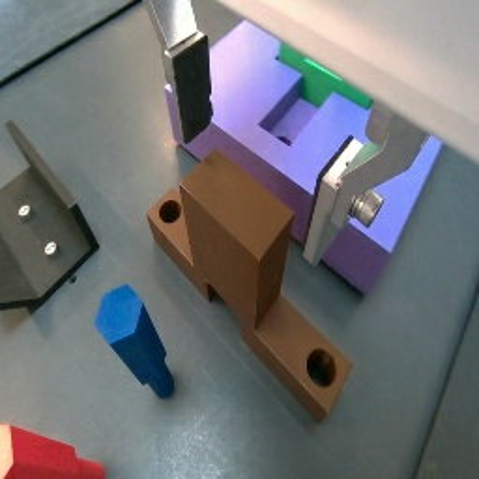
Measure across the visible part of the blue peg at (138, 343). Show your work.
Actual size: about 2.3 cm
Opposite edges: (118, 354), (157, 334)
Size in the image = sqrt((157 - 118)^2 + (354 - 334)^2) = 44 px
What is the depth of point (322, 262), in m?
0.26
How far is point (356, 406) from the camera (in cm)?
20.6
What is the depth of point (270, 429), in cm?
20.1
